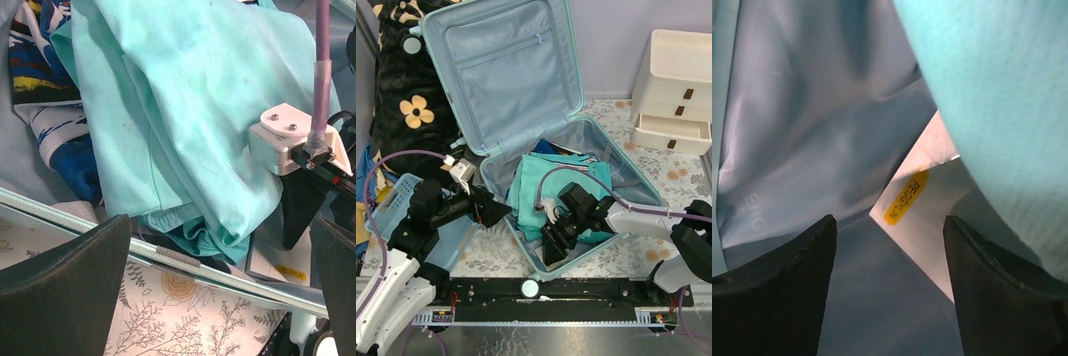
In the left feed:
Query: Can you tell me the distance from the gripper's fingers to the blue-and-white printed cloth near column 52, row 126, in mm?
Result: The distance from the fingertips to the blue-and-white printed cloth near column 52, row 126 is 202 millimeters.
